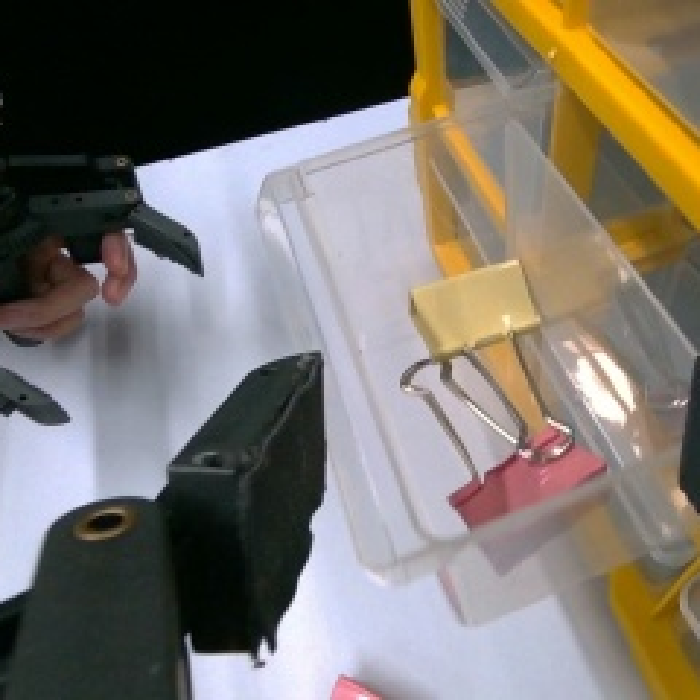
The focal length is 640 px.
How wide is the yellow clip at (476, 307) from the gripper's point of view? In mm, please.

27 millimetres

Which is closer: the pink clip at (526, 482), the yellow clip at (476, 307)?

the pink clip

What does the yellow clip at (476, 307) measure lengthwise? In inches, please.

1.6 inches

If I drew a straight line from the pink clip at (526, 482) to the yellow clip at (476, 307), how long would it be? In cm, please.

6.6 centimetres

